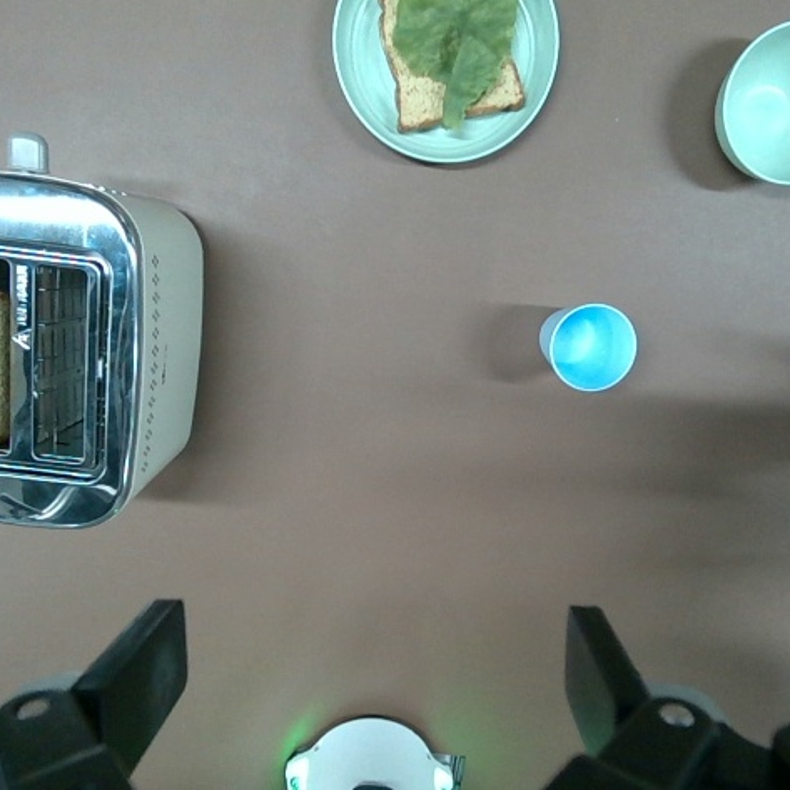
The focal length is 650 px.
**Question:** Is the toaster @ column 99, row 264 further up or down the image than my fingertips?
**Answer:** up

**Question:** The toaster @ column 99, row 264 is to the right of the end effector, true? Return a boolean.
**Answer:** false

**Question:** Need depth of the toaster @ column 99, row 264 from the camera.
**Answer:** 43.7 centimeters

